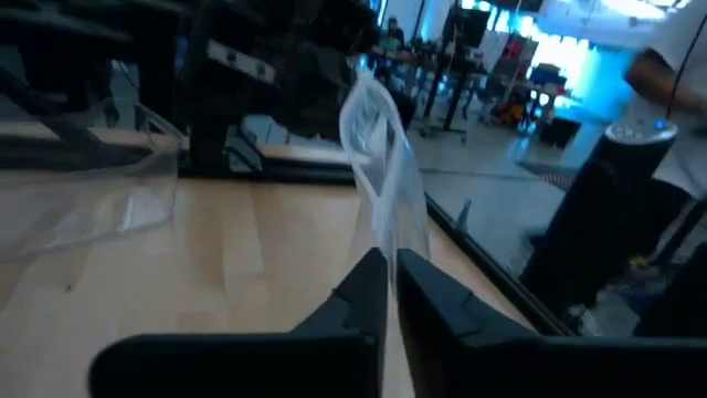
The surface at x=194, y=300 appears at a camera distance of 34.2 cm.
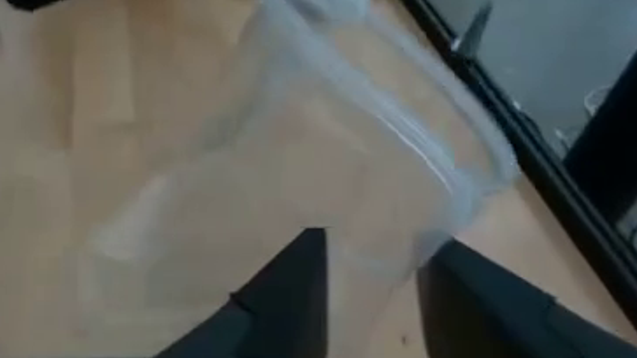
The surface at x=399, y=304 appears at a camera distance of 35.0 cm.
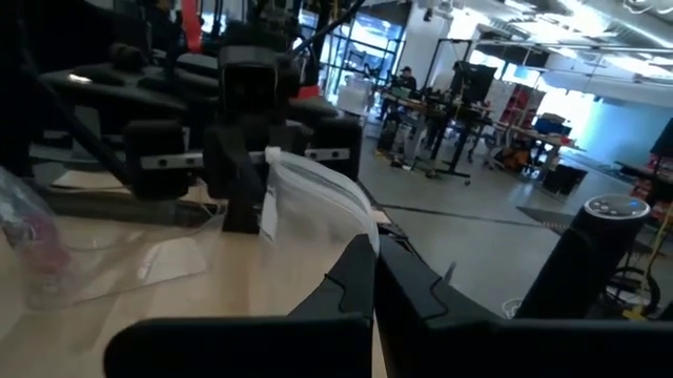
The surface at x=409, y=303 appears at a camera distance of 6.5 cm.
